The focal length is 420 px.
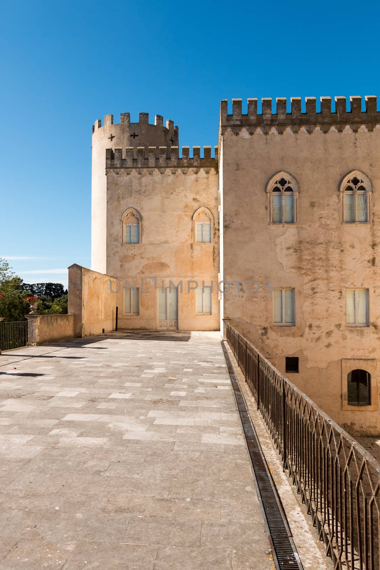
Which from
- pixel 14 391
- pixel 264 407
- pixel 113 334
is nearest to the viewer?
pixel 264 407

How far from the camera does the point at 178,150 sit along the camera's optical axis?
72.7 feet

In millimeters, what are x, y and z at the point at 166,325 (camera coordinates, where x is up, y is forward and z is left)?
(-2110, 21703, 1208)

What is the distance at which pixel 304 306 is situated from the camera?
16922mm

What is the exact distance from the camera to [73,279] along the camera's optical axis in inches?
645

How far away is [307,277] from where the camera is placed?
55.7 feet

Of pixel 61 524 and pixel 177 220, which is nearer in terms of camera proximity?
pixel 61 524

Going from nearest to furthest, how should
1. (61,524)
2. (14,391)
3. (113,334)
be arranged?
(61,524)
(14,391)
(113,334)

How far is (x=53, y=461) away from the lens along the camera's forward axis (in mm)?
4312

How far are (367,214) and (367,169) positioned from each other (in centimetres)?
184

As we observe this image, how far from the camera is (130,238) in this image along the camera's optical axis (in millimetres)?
22016

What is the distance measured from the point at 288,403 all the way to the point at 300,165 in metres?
14.6

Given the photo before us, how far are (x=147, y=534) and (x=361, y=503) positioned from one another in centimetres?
790

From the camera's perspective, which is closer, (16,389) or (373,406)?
(16,389)

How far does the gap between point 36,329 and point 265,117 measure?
12.3m

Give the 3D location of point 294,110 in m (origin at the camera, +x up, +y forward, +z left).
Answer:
(7.27, 17.33, -4.36)

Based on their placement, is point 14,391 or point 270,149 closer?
point 14,391

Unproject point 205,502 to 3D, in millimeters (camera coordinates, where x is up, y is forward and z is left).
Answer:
(-1828, 3502, -132)

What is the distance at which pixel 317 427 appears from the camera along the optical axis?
344 cm

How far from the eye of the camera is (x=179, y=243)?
21703 millimetres

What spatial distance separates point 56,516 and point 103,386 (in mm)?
4740

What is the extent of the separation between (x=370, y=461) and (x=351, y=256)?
15.8 meters

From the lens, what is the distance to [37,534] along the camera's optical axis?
2.99m
